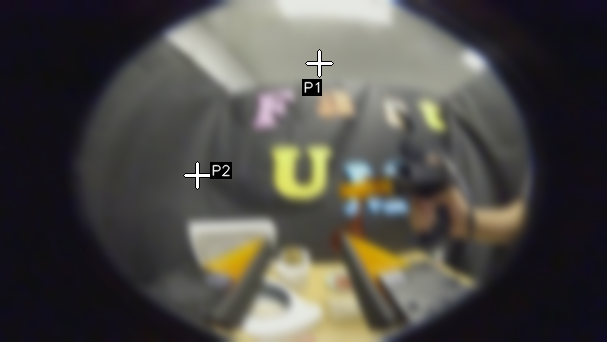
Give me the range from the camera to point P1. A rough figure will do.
about 196 cm
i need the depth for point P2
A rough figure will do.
about 84 cm
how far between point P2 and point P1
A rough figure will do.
about 262 cm
